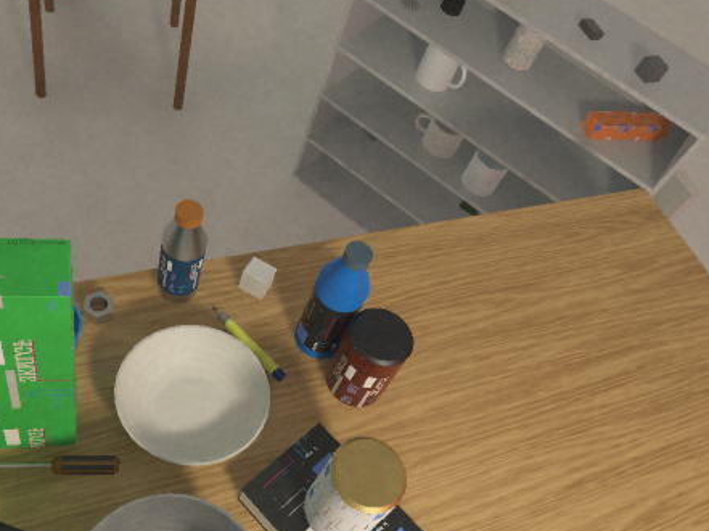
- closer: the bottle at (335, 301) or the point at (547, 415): bottle at (335, 301)
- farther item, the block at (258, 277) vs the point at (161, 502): block at (258, 277)
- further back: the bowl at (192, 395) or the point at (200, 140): point at (200, 140)
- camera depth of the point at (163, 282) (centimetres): 85.4
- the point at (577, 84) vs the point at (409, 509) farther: point at (577, 84)
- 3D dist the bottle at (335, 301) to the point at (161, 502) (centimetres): 27.5
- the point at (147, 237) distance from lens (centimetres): 184.7
